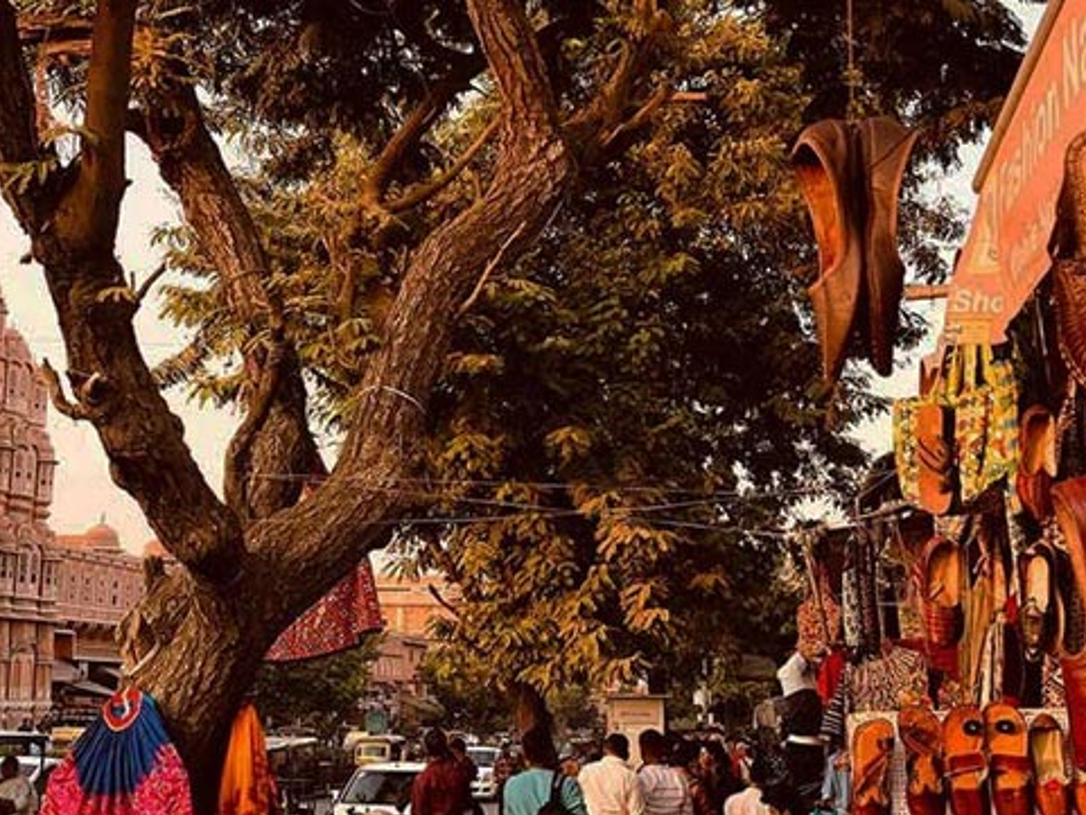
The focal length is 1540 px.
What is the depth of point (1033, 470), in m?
4.012
